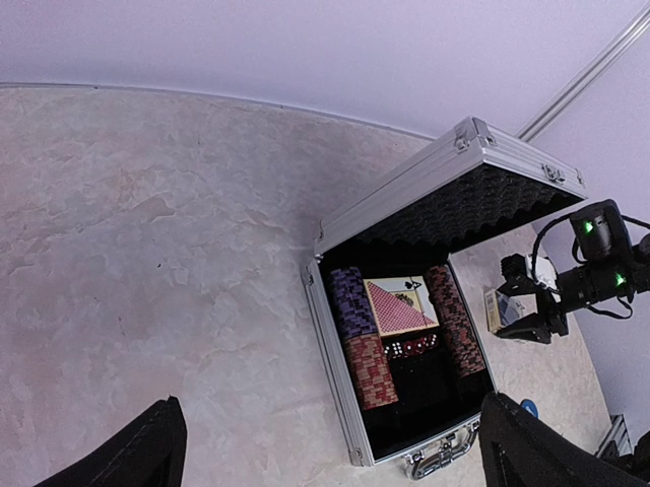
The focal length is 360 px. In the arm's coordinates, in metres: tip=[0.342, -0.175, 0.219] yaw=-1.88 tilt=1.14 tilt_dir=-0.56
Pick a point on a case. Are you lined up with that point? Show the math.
Case: at (477, 183)
Going straight down, the gripper lands at: (207, 446)
Offset right in the picture ≈ 0.138 m
Offset up in the picture ≈ 0.171 m
Picture right, in the arm's axes = (cos(yaw), sin(yaw)) = (cos(-1.88), sin(-1.88)) = (-0.304, -0.953)
Picture up, in the arm's axes = (-sin(yaw), cos(yaw)) = (0.953, -0.304)
Move = offset right * picture right + offset up * picture up = 0.138 * (-0.304, -0.953) + 0.171 * (0.953, -0.304) = (0.121, -0.183) m
Target = tip + move = (0.342, -0.175) + (0.121, -0.183) = (0.463, -0.358) m
Length of the move = sqrt(0.121^2 + (-0.183)^2) = 0.219 m
Lined up (within 0.02 m)? 0.219 >= 0.02, so no
